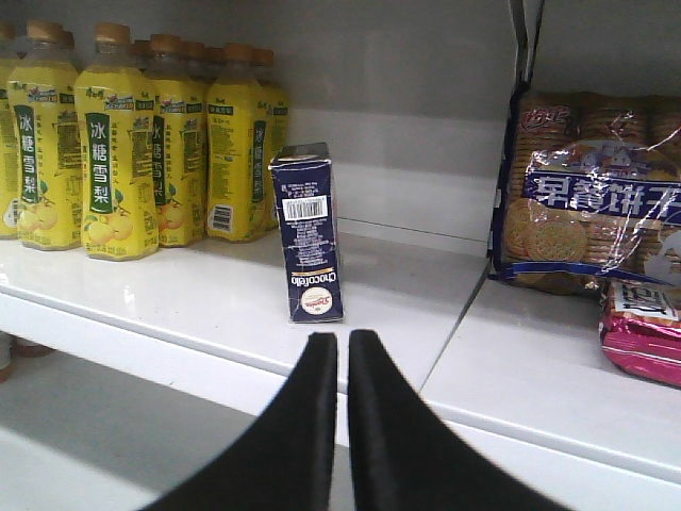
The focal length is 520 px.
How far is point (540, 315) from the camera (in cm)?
43.6
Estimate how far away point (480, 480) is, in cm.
6.4
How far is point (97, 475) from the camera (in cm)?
65.9
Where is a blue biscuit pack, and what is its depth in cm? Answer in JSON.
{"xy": [301, 169], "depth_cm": 36.4}
